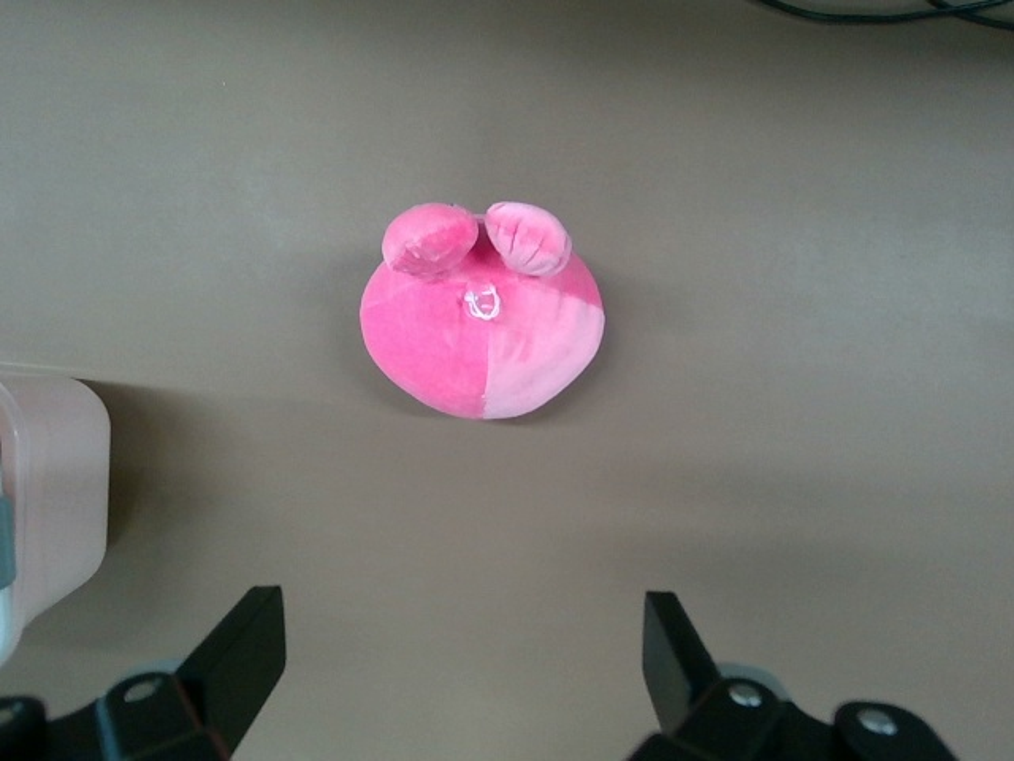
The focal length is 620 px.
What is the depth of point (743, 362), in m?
0.55
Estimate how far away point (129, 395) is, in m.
0.56
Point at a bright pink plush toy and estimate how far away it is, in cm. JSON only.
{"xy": [484, 317], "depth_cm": 39.0}
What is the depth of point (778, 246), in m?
0.54
